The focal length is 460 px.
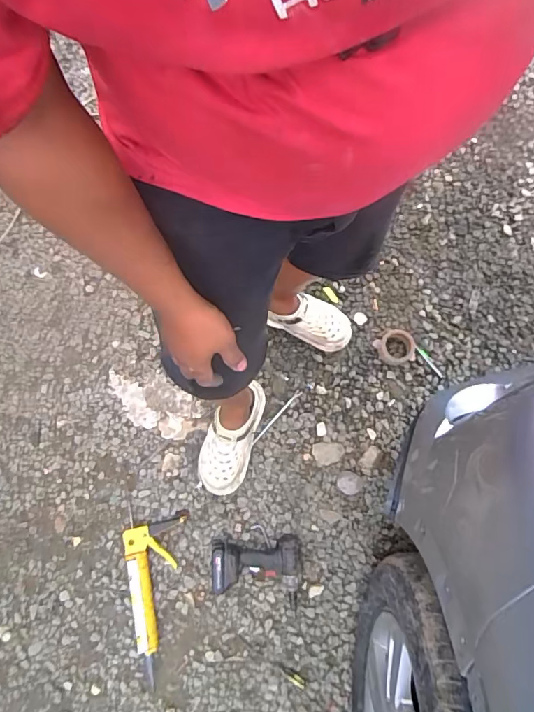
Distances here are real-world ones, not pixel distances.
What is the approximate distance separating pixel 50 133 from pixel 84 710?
130.6cm

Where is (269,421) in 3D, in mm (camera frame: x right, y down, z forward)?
(7, 181, 1277)

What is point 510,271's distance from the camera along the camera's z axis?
136.2 cm

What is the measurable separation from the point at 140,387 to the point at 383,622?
0.834m

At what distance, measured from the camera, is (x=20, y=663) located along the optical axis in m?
1.134

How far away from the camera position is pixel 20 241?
1.403 m

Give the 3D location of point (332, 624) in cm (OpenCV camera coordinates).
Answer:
(16.4, 67.5, 116.0)

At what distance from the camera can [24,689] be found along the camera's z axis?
44.19 inches

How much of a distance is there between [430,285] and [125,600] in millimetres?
1199

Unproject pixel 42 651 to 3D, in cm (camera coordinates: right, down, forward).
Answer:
(-55.5, 73.1, 114.4)

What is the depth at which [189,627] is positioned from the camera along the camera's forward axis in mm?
1164

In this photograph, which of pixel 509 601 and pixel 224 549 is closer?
pixel 509 601

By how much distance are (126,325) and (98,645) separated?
32.82 inches

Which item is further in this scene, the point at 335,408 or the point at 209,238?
the point at 335,408

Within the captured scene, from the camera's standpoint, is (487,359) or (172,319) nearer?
(172,319)

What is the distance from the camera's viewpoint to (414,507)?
82.8cm

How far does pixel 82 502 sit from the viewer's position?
4.048 feet

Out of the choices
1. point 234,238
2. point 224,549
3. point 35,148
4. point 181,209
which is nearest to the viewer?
point 35,148

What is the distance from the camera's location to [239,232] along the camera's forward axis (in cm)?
55.7

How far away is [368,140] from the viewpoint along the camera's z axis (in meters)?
0.303

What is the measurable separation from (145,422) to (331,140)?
110.3 cm

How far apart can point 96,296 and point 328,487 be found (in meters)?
0.864

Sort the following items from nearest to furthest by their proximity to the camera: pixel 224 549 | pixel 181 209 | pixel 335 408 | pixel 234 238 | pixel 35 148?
pixel 35 148, pixel 181 209, pixel 234 238, pixel 224 549, pixel 335 408
